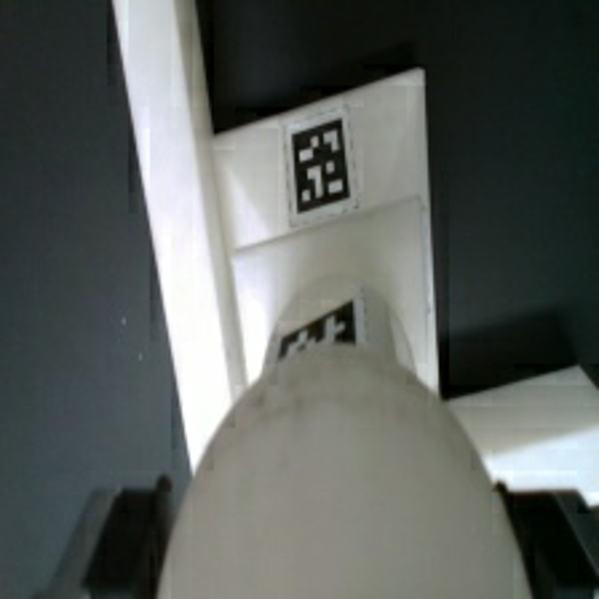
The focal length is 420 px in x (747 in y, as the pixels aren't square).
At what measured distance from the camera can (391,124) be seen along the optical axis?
167 mm

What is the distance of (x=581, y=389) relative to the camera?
18.5cm

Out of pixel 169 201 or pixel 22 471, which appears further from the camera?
pixel 22 471

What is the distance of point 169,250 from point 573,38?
0.548 ft

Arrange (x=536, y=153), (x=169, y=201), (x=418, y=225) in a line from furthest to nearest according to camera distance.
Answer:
(x=536, y=153) > (x=169, y=201) > (x=418, y=225)

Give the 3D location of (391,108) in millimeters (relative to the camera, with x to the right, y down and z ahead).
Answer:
(35, -41, 167)

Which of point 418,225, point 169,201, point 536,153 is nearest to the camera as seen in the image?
point 418,225

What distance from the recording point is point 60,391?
0.666 feet

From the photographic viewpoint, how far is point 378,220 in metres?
0.123

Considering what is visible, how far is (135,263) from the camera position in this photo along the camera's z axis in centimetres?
19.1

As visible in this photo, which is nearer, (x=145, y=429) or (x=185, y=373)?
(x=185, y=373)

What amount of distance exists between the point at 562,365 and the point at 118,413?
0.209m

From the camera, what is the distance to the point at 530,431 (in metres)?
0.175

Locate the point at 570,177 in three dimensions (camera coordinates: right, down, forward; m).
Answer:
(0.114, -0.028, 0.181)

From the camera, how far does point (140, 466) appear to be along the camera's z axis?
209mm

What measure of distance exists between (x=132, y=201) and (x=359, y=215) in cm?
11.1

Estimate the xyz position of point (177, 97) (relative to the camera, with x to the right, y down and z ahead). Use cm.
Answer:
(-4.5, -4.0, 15.2)

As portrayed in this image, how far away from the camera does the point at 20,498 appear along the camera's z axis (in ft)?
0.703

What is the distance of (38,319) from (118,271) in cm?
4.2

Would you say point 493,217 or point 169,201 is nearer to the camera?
point 169,201

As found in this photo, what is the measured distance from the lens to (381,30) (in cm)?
17.1

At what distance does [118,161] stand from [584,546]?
7.00 inches
